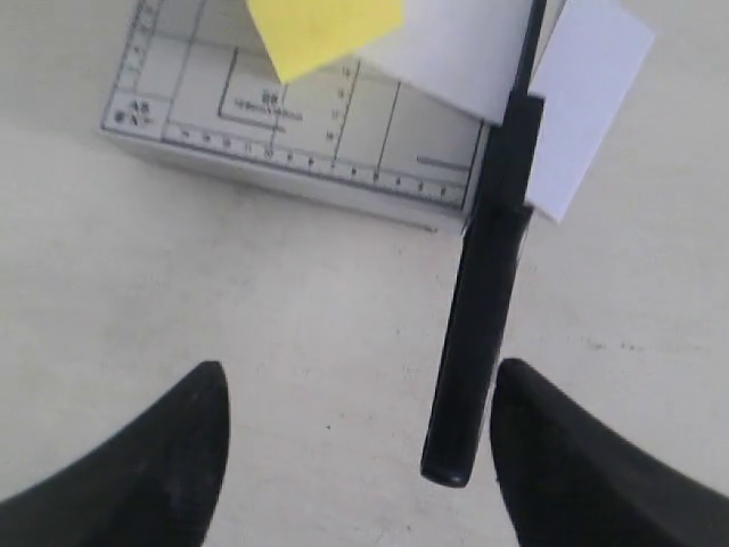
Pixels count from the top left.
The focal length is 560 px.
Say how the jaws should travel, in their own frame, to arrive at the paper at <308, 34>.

Left by 2.0 centimeters; up by 7.4 centimeters; forward by 14.5 centimeters

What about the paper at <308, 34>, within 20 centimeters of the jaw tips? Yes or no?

Yes

